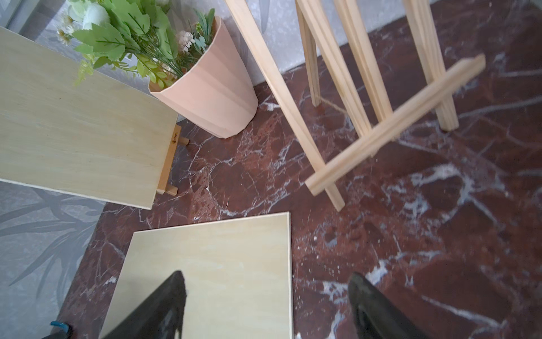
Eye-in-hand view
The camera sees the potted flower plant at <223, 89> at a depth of 37.7 centimeters.
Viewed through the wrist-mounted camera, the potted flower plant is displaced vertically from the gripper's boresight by 5.3 centimeters up.
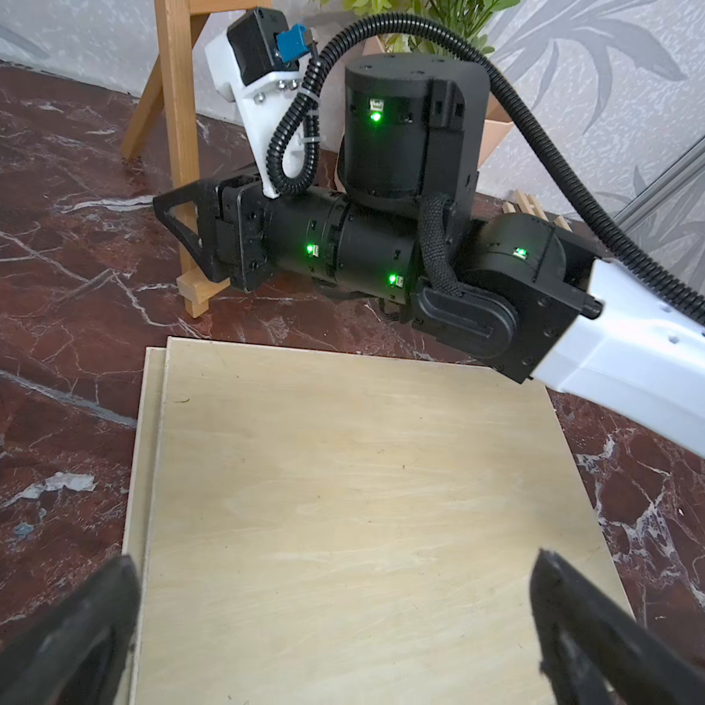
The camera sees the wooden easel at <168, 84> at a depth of 28.8 centimeters.
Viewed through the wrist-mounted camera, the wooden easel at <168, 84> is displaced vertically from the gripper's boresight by 12.0 centimeters up.
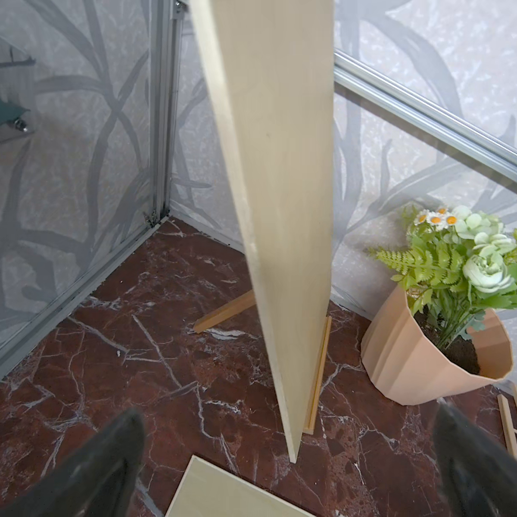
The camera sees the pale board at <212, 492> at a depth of 36.8 centimeters.
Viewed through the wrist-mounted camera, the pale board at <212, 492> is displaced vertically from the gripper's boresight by 32.8 centimeters down.
